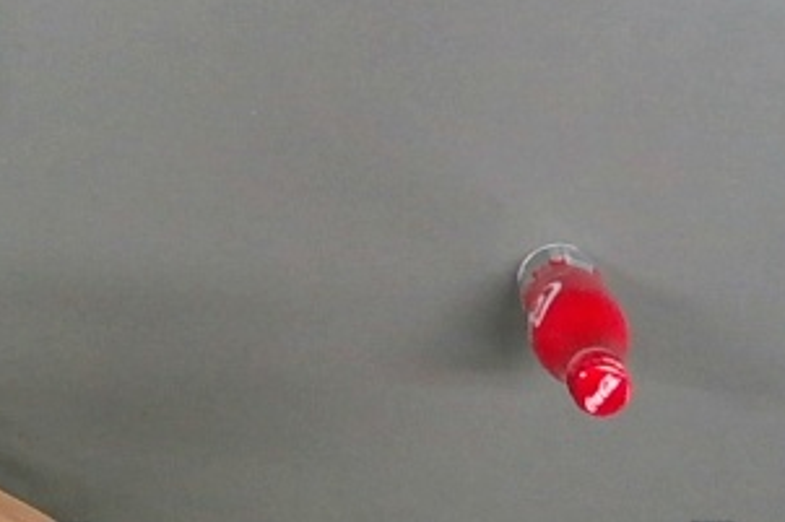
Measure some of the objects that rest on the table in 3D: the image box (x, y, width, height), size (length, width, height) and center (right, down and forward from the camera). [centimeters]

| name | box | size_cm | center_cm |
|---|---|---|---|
| red soda bottle | [517, 244, 115, 174] | [4.5, 3.8, 18.3] | [9.6, 3.0, 54.6] |

